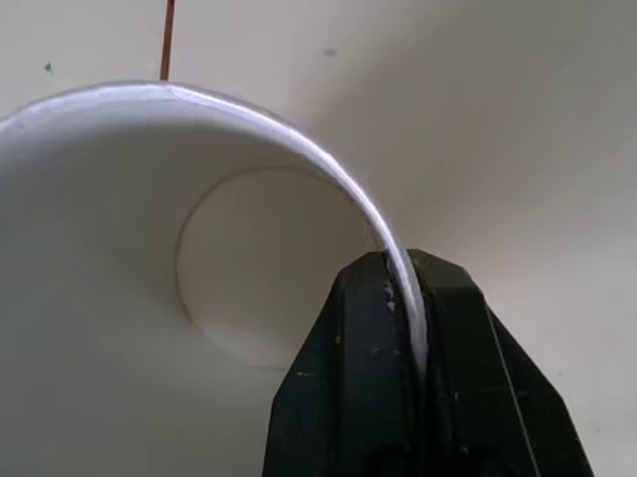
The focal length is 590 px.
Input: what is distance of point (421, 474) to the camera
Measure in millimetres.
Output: 65 millimetres
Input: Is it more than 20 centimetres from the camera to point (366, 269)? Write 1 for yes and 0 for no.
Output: 0
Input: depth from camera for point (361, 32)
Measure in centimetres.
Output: 15.5 centimetres
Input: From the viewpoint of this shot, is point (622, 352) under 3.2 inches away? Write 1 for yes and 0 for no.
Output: 0
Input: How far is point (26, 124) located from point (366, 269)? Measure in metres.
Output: 0.046 metres
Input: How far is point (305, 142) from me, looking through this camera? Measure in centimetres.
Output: 7.0 centimetres
